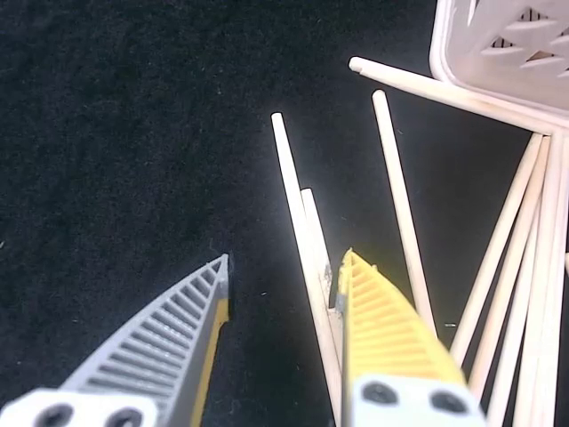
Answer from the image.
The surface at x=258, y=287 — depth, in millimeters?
The surface at x=258, y=287 sits about 162 millimeters away.
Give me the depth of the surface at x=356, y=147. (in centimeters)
It's 17.9 centimeters away.
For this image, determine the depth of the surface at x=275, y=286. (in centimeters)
That's 16.2 centimeters.
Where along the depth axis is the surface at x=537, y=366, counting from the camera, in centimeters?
Roughly 16.0 centimeters.
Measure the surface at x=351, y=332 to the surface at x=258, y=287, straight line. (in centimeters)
Around 6.5 centimeters, point to point.
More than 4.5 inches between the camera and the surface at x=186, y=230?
Yes.
